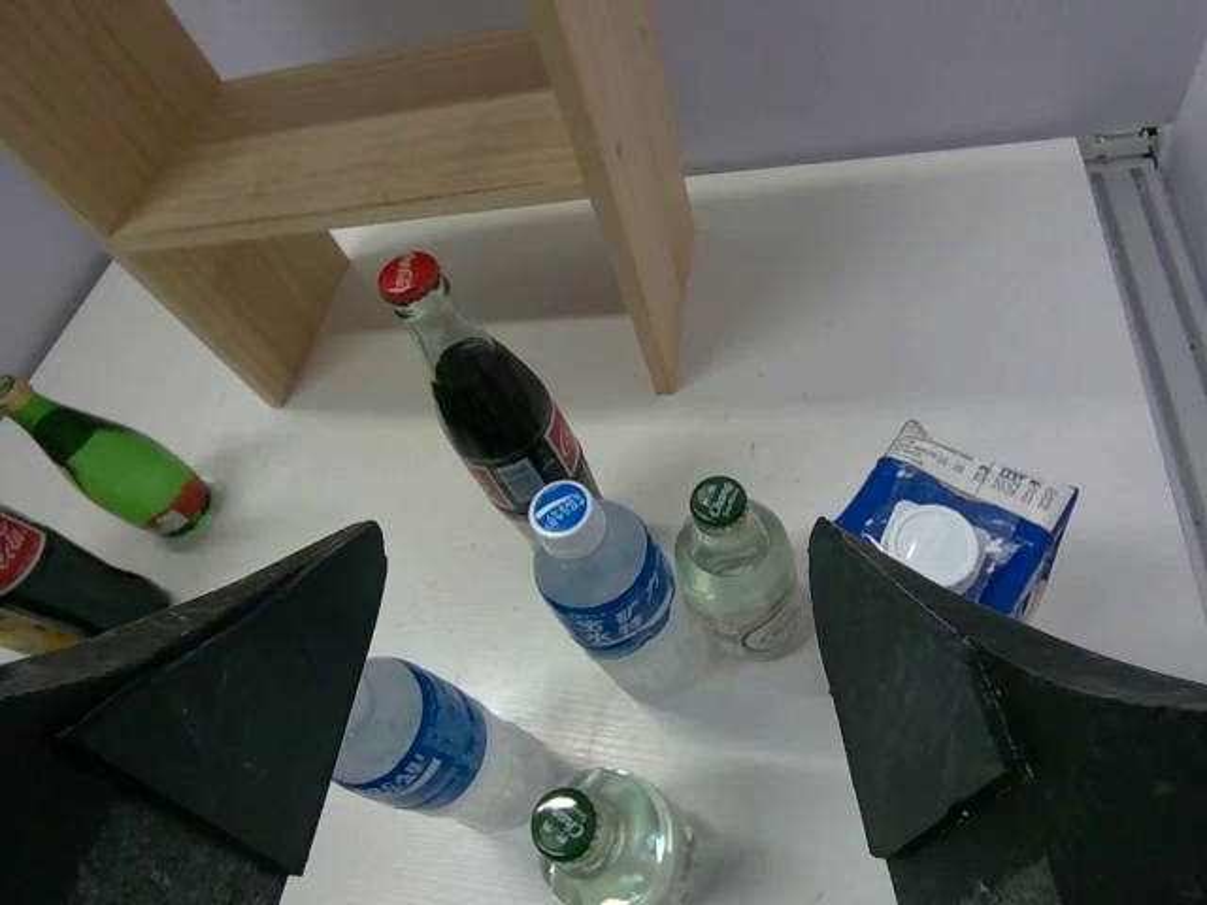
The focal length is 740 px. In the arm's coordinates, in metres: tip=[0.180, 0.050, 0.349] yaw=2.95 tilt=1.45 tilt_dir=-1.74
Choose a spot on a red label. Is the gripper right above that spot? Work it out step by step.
Red label: pixel (562, 442)
Spot straight below the gripper: (766, 794)
Gap right in the image ≈ -0.081 m
Gap up in the image ≈ 0.165 m
Image right, in the arm's axes = (cos(yaw), sin(yaw)) = (cos(2.95), sin(2.95)) = (-0.982, 0.190)
Image up, in the arm's axes = (-sin(yaw), cos(yaw)) = (-0.190, -0.982)
Move = gap right * image right + gap up * image up = -0.081 * (-0.982, 0.190) + 0.165 * (-0.190, -0.982) = (0.048, -0.177) m
New position = tip + move = (0.180, 0.050) + (0.048, -0.177) = (0.228, -0.127) m
Length of the move = sqrt(0.048^2 + (-0.177)^2) = 0.183 m
Lined up (within 0.02 m)? 0.183 >= 0.02, so no
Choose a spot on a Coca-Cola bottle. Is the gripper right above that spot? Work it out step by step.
Coca-Cola bottle: pixel (513, 438)
Spot straight below the gripper: (766, 794)
Gap right in the image ≈ -0.097 m
Gap up in the image ≈ 0.150 m
Image right, in the arm's axes = (cos(yaw), sin(yaw)) = (cos(2.95), sin(2.95)) = (-0.982, 0.190)
Image up, in the arm's axes = (-sin(yaw), cos(yaw)) = (-0.190, -0.982)
Move = gap right * image right + gap up * image up = -0.097 * (-0.982, 0.190) + 0.150 * (-0.190, -0.982) = (0.067, -0.166) m
New position = tip + move = (0.180, 0.050) + (0.067, -0.166) = (0.247, -0.116) m
Length of the move = sqrt(0.067^2 + (-0.166)^2) = 0.179 m
Lined up (within 0.02 m)? 0.179 >= 0.02, so no
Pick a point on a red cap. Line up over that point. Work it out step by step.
Red cap: pixel (408, 278)
Spot straight below the gripper: (766, 794)
Gap right in the image ≈ -0.106 m
Gap up in the image ≈ 0.167 m
Image right, in the arm's axes = (cos(yaw), sin(yaw)) = (cos(2.95), sin(2.95)) = (-0.982, 0.190)
Image up, in the arm's axes = (-sin(yaw), cos(yaw)) = (-0.190, -0.982)
Move = gap right * image right + gap up * image up = -0.106 * (-0.982, 0.190) + 0.167 * (-0.190, -0.982) = (0.072, -0.184) m
New position = tip + move = (0.180, 0.050) + (0.072, -0.184) = (0.252, -0.134) m
Length of the move = sqrt(0.072^2 + (-0.184)^2) = 0.198 m
Lined up before moving (within 0.02 m)? 0.198 >= 0.02, so no
